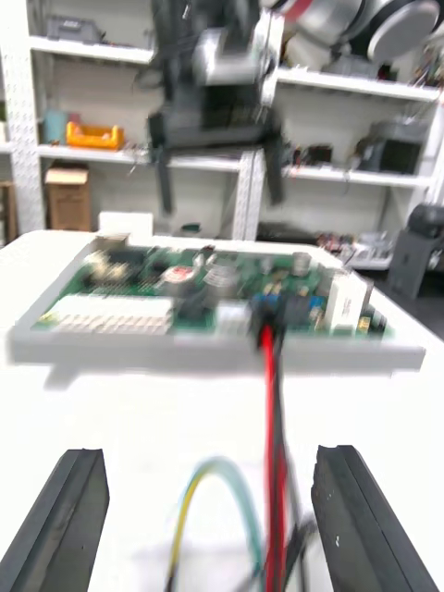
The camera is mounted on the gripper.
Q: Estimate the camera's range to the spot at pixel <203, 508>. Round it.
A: 0.25 m
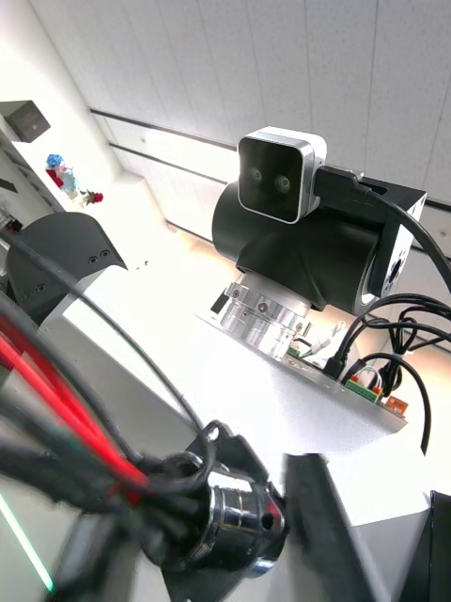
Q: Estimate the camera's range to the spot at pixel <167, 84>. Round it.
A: 2.10 m
